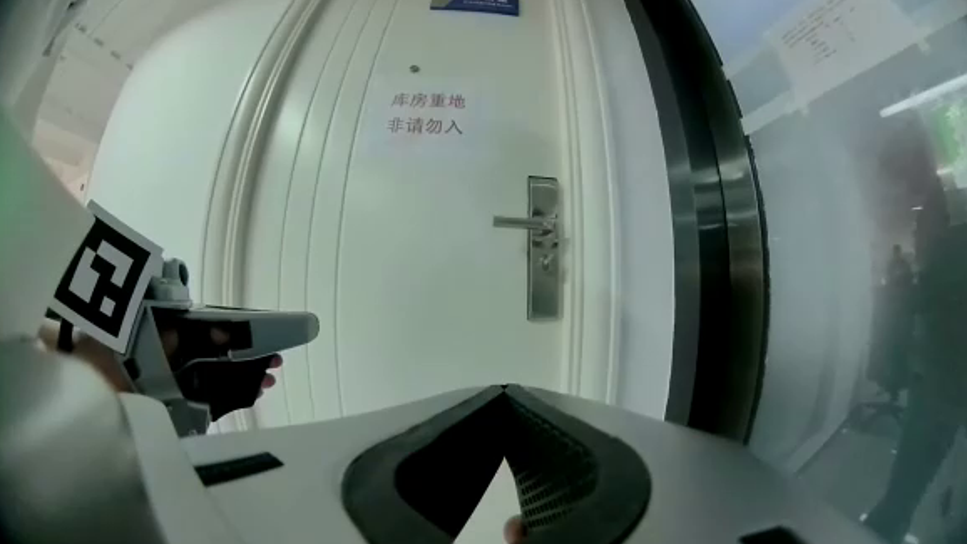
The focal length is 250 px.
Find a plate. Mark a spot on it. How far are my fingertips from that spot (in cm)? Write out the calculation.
Where the fingertips would meet: pixel (488, 379), depth ~ 10.7 cm
Plate: pixel (542, 270), depth ~ 55.4 cm
Forward = object depth - fingertip depth = 55.4 - 10.7 = 44.7 cm
Right of the fingertips ~ 9.4 cm
Down from the fingertips ~ -3.3 cm
Straight-line distance = sqrt(forward**2 + right**2 + down**2) = sqrt(44.7**2 + 9.4**2 + (-3.3)**2) = 45.8 cm
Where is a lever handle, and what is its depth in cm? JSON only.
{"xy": [516, 223], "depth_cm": 49.4}
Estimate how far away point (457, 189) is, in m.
0.55
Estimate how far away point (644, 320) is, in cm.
55.2
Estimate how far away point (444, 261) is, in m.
0.54
